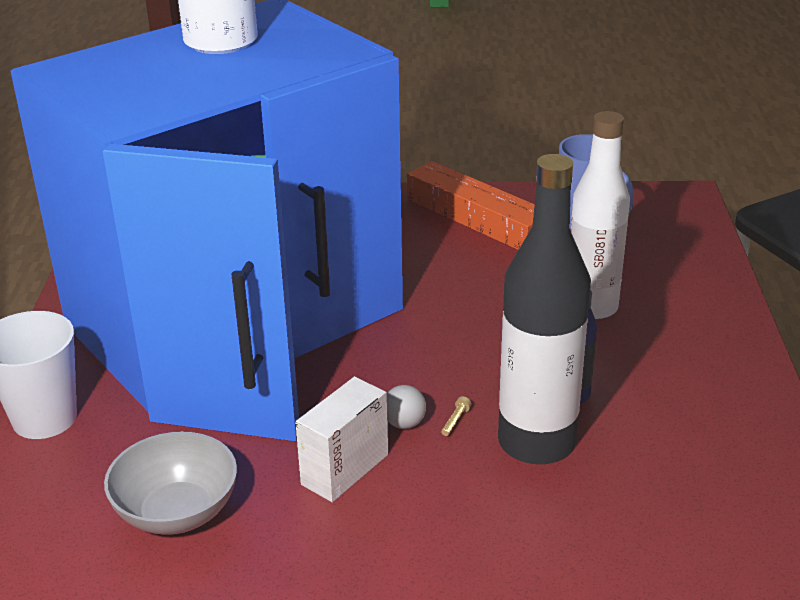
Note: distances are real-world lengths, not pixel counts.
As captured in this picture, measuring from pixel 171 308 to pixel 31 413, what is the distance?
0.18m

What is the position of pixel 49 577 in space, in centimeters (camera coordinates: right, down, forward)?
(-30.0, 23.7, 100.8)

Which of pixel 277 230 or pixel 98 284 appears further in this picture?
pixel 98 284

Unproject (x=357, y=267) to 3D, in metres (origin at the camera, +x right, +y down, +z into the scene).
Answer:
(-0.045, -0.035, 1.253)

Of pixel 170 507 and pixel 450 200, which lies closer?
pixel 170 507

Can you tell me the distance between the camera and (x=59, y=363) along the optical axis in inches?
43.88

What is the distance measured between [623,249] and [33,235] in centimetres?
206.1

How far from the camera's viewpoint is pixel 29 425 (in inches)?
45.06

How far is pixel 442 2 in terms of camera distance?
4238 millimetres

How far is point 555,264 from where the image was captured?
100.5 centimetres

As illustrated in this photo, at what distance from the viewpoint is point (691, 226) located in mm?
1473

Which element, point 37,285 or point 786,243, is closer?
point 786,243

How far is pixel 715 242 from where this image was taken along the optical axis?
56.71 inches

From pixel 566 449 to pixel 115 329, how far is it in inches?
18.11

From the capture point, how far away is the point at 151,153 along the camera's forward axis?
1.00 metres

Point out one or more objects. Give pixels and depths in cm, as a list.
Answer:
- bottle (544, 327): 102.7 cm
- ball (405, 406): 113.5 cm

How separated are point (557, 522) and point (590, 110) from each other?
2.62 metres

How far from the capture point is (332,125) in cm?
114.5
